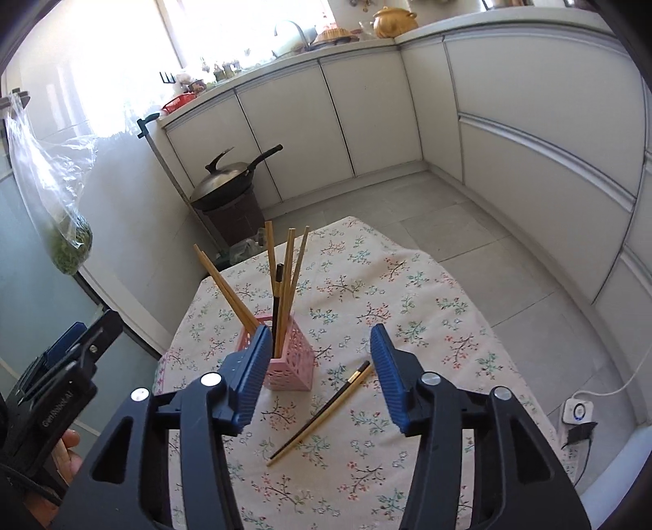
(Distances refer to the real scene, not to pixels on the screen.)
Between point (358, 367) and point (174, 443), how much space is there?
0.35m

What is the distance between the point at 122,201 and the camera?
2.011 feet

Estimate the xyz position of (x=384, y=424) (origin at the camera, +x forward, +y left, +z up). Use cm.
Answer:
(26.7, -8.0, -19.6)

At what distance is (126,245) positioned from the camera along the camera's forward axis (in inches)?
23.84

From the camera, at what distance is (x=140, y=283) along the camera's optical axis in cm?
63.7

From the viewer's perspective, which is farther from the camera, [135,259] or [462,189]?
[462,189]

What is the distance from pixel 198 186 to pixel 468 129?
3.632ft

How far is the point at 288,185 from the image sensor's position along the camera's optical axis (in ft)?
4.08

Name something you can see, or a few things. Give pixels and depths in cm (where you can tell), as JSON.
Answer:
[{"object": "floral tablecloth", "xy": [387, 285], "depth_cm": 43.9}, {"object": "power strip", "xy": [577, 412]}, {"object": "pink perforated holder", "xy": [285, 359], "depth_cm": 27.4}, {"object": "lidded wok", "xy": [228, 179], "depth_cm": 89.0}]

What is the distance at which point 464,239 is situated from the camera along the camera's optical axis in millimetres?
818

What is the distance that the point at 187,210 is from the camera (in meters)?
1.05

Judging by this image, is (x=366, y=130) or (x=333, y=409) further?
(x=366, y=130)

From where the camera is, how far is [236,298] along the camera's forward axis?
32.7 cm

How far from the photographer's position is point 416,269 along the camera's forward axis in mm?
442

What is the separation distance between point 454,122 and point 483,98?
0.787 ft

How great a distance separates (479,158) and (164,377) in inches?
45.67

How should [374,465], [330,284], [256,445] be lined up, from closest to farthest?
[374,465]
[256,445]
[330,284]

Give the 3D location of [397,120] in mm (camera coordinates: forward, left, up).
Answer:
(1067, -382, 755)
